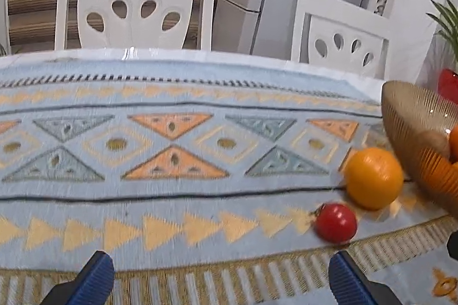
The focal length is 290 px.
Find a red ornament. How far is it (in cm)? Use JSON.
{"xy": [336, 225], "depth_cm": 19.5}
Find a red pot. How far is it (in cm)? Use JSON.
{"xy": [452, 86], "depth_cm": 59.7}
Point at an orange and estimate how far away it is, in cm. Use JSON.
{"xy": [373, 174], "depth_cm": 21.9}
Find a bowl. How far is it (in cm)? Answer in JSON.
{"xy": [412, 112], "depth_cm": 36.8}
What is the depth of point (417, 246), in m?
0.213
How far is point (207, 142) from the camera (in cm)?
26.9
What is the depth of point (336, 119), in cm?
35.2
